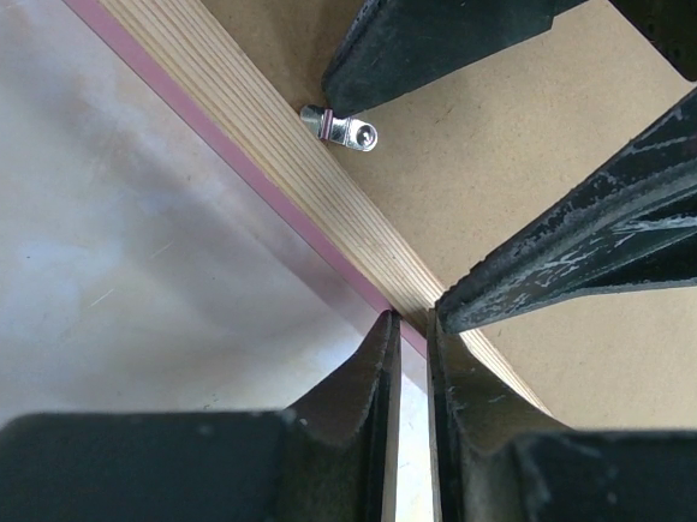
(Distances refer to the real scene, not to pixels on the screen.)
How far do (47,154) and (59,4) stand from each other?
3.0 cm

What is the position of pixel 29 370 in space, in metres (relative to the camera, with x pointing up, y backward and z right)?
(-0.023, -0.120, -0.068)

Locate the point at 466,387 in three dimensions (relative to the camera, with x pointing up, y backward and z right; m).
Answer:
(-0.022, -0.090, 0.021)

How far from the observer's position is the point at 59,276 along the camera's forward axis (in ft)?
0.391

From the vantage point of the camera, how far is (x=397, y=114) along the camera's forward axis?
0.145 m

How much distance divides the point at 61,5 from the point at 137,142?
0.029 metres

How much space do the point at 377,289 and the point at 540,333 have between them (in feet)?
0.303

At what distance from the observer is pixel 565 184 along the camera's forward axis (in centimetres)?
18.6

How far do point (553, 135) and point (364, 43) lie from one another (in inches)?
3.64

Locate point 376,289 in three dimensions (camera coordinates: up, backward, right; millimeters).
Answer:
(-8, -138, 8)

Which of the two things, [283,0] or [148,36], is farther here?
[283,0]

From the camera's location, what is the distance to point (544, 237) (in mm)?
81

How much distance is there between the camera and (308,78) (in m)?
0.130

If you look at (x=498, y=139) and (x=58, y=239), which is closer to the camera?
(x=58, y=239)

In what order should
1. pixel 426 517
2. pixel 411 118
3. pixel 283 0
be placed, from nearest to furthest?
1. pixel 283 0
2. pixel 411 118
3. pixel 426 517

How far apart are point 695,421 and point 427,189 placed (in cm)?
25.4

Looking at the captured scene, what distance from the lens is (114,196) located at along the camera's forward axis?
0.121 metres

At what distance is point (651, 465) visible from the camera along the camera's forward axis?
2.9cm

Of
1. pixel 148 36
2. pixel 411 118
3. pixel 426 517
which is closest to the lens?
pixel 148 36

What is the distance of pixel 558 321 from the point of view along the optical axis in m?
0.202

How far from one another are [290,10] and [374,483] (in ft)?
0.345

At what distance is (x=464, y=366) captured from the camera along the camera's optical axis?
10.0cm

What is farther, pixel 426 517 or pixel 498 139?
pixel 426 517
